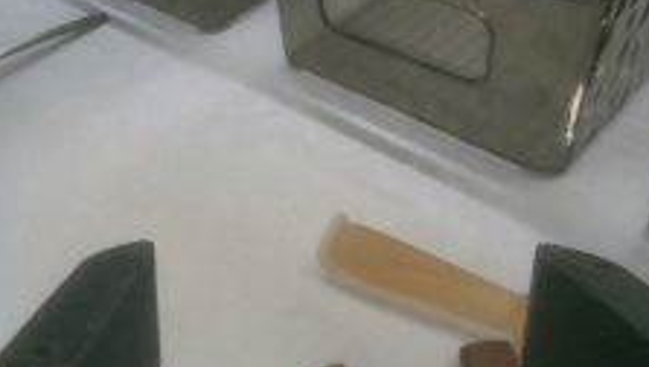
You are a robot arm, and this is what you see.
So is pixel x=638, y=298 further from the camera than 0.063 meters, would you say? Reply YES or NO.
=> YES
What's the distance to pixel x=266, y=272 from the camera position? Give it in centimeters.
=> 23.2 centimeters
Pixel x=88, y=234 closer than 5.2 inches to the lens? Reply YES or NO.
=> NO
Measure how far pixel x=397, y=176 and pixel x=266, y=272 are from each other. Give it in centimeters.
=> 7.0 centimeters
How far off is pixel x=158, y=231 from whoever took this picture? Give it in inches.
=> 9.9 inches
